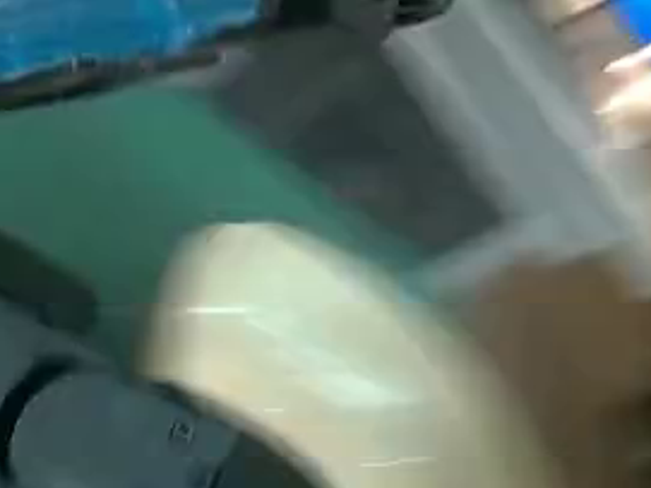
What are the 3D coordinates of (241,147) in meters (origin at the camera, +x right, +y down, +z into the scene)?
(-0.049, -0.056, 0.548)

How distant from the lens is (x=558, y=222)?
1360 millimetres

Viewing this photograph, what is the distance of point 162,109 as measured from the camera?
49.3 cm

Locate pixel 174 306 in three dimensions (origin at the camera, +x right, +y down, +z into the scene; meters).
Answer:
(-0.053, 0.022, 0.329)

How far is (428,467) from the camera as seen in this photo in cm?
45.6

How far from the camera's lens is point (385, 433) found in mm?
455

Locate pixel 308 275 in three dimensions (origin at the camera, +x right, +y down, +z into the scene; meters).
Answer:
(-0.008, 0.013, 0.408)

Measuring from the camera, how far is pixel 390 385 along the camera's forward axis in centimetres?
44.8

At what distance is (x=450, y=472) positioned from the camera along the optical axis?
1.489ft

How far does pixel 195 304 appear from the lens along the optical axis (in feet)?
1.148

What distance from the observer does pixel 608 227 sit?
1.349m

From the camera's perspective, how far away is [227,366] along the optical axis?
38.8 cm
